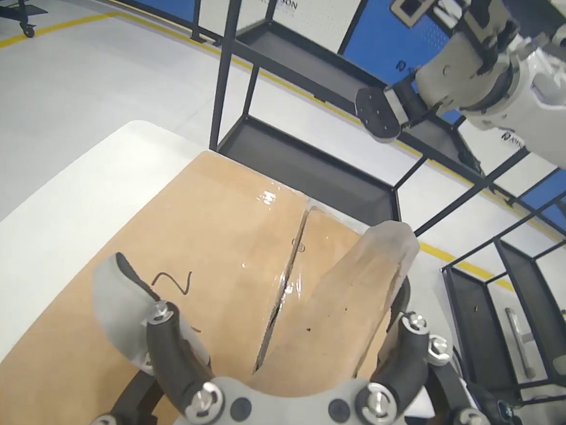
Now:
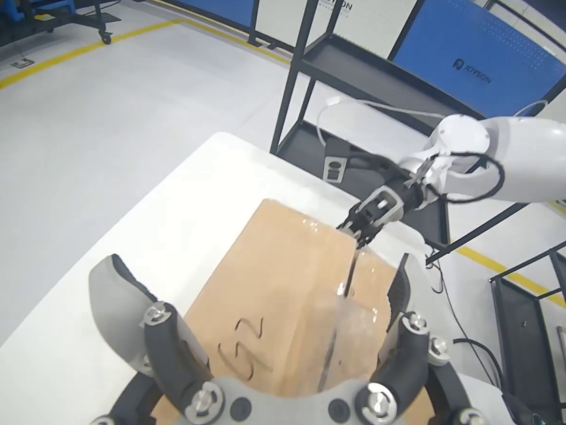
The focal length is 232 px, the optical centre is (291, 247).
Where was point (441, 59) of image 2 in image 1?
[385, 61]
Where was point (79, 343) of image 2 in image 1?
out of view
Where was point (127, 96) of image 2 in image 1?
[49, 92]
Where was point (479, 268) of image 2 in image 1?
[431, 259]
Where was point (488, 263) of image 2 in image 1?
[438, 253]
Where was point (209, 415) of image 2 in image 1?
on the gripper
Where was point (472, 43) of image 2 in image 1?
[412, 45]
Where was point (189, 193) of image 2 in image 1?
[86, 194]
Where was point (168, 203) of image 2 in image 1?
[55, 209]
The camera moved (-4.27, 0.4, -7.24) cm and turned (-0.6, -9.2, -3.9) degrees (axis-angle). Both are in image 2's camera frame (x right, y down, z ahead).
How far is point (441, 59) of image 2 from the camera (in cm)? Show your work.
Same point in image 1: (385, 61)
Lens distortion: too large to triangulate
Depth by eye ≈ 205.9 cm
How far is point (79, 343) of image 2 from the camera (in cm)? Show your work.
Same point in image 1: out of view, so can't triangulate
Depth by eye ≈ 27.0 cm
